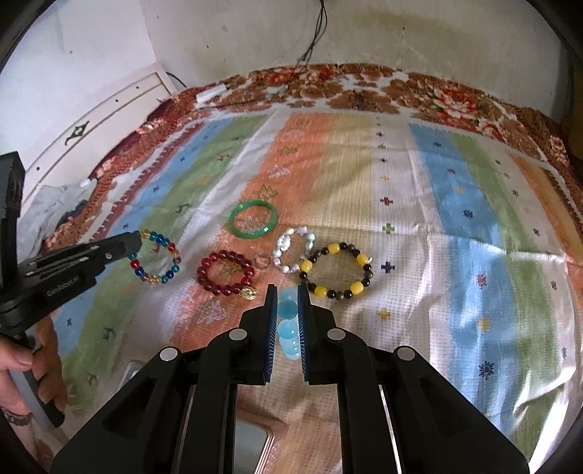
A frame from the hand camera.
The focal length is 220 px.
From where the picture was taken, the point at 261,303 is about 24 cm away.
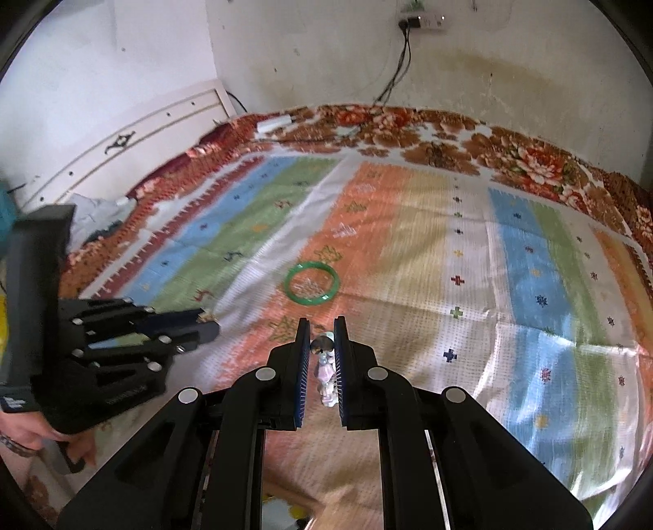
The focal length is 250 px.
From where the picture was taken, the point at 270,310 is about 31 cm away.
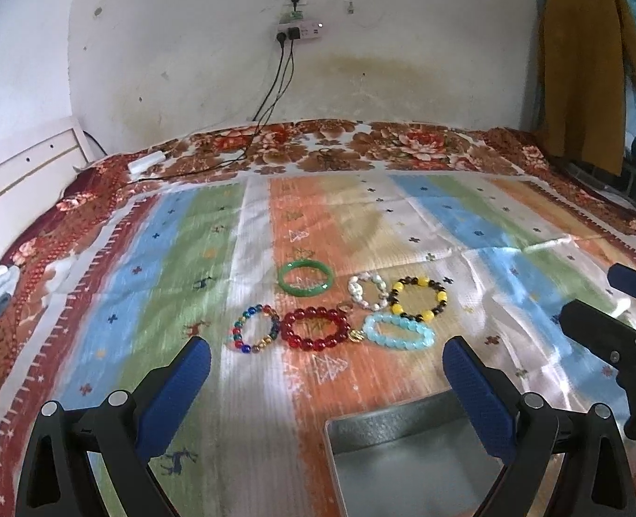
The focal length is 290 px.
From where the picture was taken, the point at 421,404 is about 17 cm away.
